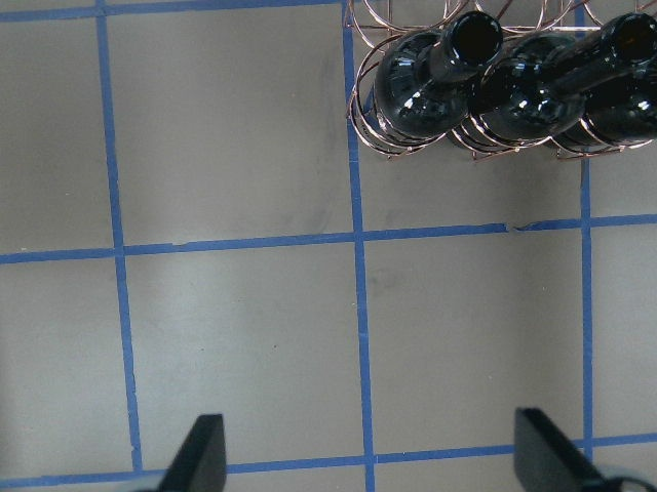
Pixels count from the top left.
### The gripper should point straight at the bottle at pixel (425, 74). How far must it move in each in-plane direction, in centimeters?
Just 4.5 cm to the right and 15.0 cm up.

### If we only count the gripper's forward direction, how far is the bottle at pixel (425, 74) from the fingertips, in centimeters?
About 14.1 cm, forward only.

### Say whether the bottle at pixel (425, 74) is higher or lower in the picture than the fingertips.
The bottle at pixel (425, 74) is higher in the picture.

